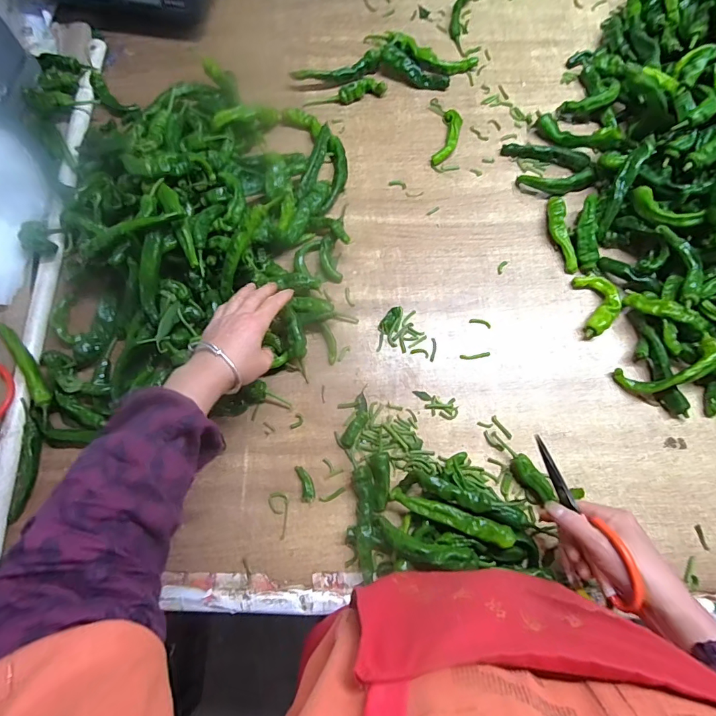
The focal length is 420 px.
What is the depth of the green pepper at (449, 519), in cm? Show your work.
Edge pixels: (391, 494), (516, 542)
Physical span ≈ 15.4 cm
Apparent span = √((516 − 391)² + (542 − 494)²) = 134 px
Depth = focal length × physical span / apparent span = 420 × 15.4 / 134 = 48.3 cm
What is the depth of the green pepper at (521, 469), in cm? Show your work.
Edge pixels: (492, 434), (555, 501)
Physical span ≈ 11.4 cm
Apparent span = √((555 − 492)² + (501 − 434)²) = 92 px
Depth = focal length × physical span / apparent span = 420 × 11.4 / 92 = 52.0 cm
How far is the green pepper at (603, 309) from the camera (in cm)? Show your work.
Edge pixels: (582, 275), (596, 337)
Physical span ≈ 8.6 cm
Apparent span = √((596 − 582)² + (337 − 275)²) = 64 px
Depth = focal length × physical span / apparent span = 420 × 8.6 / 64 = 56.4 cm
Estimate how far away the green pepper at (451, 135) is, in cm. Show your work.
Edge pixels: (452, 109), (436, 168)
Physical span ≈ 9.6 cm
Apparent span = √((452 − 436)² + (168 − 109)²) = 61 px
Depth = focal length × physical span / apparent span = 420 × 9.6 / 61 = 66.1 cm
